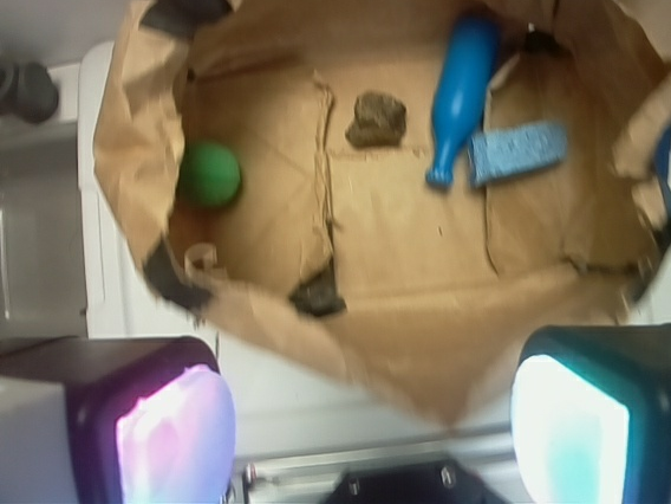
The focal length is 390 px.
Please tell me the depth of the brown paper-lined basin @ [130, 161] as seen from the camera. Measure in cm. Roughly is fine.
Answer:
16
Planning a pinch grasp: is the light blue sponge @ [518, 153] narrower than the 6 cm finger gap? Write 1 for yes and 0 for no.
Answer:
1
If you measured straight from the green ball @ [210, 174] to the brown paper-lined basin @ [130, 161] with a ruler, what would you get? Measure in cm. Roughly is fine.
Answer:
7
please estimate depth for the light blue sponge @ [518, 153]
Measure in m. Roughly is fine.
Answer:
0.24
